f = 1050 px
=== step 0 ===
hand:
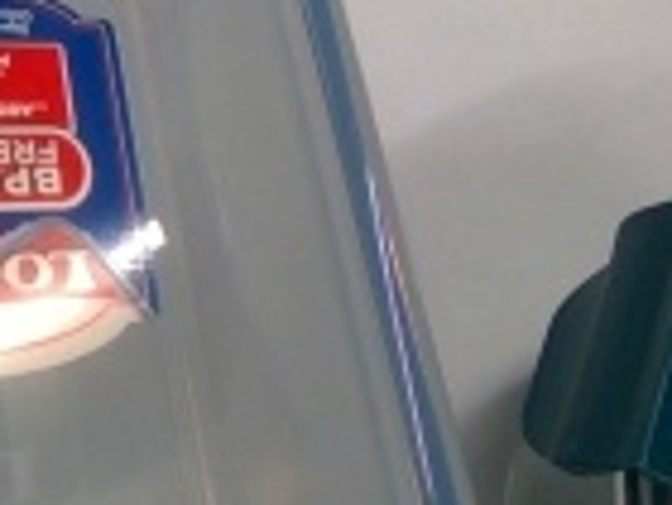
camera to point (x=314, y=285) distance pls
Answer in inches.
8.7

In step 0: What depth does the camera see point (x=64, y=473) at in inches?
7.2

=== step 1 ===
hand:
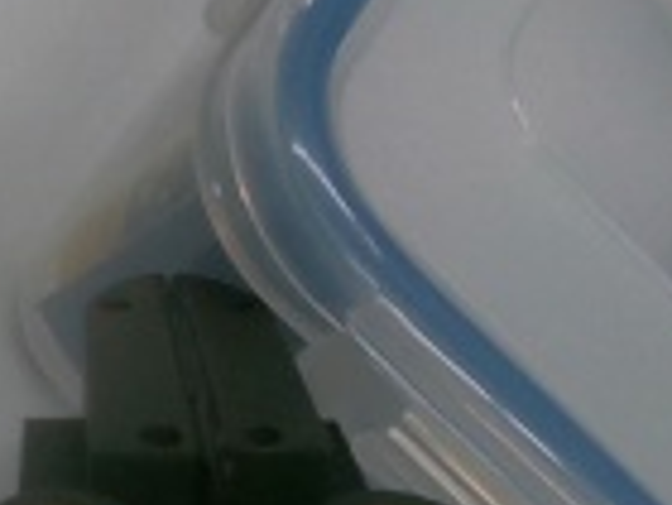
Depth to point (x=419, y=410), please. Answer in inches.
4.4

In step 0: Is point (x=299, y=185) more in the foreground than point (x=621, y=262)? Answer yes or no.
no

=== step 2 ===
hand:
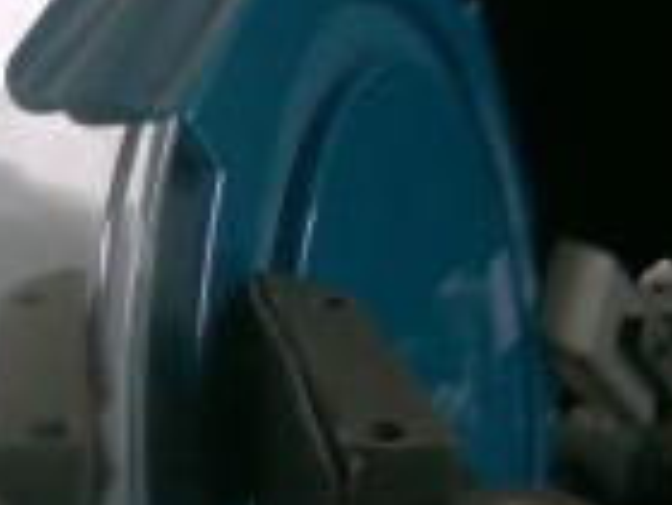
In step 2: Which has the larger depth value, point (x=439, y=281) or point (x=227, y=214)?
point (x=439, y=281)

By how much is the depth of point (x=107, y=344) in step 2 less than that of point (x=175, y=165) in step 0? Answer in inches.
5.0

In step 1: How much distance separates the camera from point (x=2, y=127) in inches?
5.9

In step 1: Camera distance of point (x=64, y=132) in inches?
6.2

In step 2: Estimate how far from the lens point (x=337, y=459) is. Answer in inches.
3.1

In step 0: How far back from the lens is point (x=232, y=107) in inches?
9.0

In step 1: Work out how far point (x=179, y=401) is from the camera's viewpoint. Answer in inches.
3.5

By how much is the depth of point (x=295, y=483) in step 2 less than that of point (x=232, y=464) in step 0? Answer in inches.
4.5

